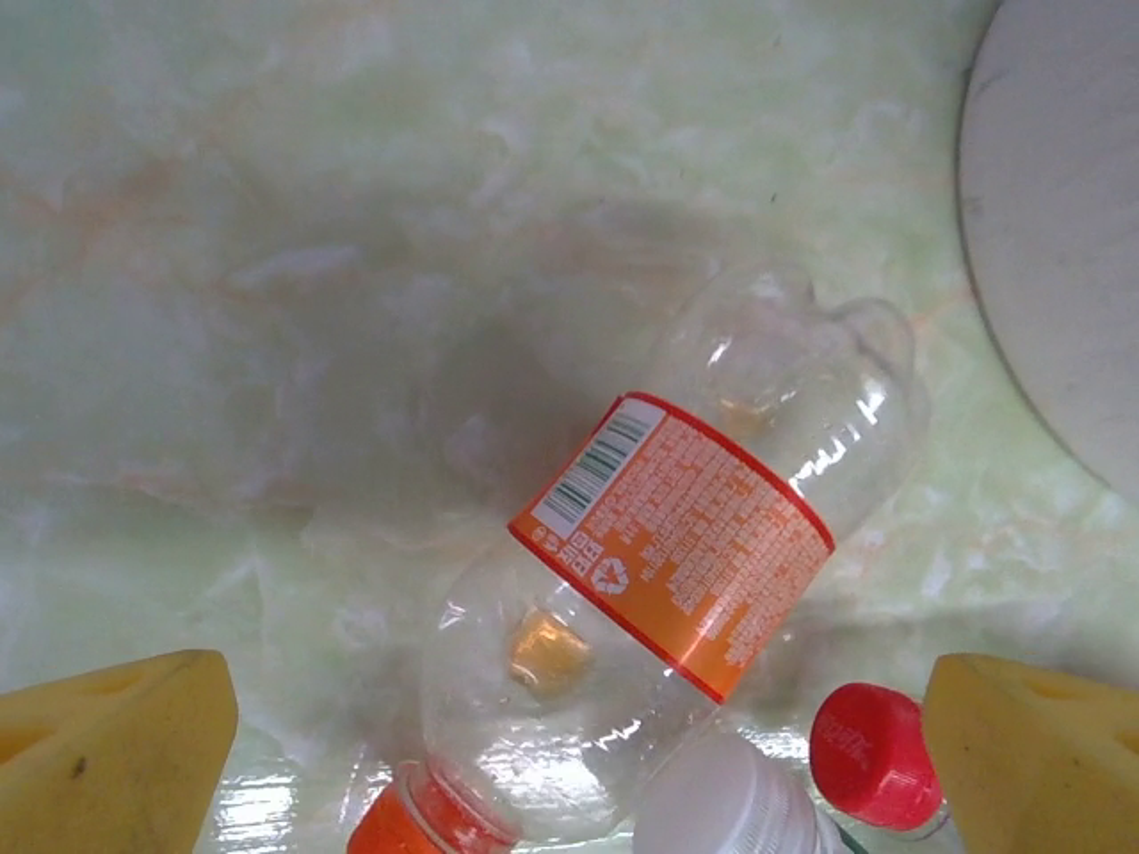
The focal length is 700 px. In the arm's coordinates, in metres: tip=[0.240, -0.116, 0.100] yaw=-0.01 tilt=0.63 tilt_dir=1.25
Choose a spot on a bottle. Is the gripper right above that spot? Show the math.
Bottle: pixel (595, 639)
Spot straight below the gripper: (521, 585)
Offset right in the picture ≈ 0.012 m
Offset up in the picture ≈ -0.008 m
Picture right, in the arm's axes = (cos(yaw), sin(yaw)) = (cos(-0.01), sin(-0.01)) = (1.000, -0.010)
Picture up, in the arm's axes = (-sin(yaw), cos(yaw)) = (0.010, 1.000)
Move = offset right × picture right + offset up × picture up = 0.012 × (1.000, -0.010) + (-0.008) × (0.010, 1.000) = (0.012, -0.008) m
Target = tip + move = (0.240, -0.116) + (0.012, -0.008) = (0.252, -0.124) m
Distance to move = √(0.012² + (-0.008)²) = 0.014 m
Lined up (within 0.02 m)? 0.014 < 0.02, so yes
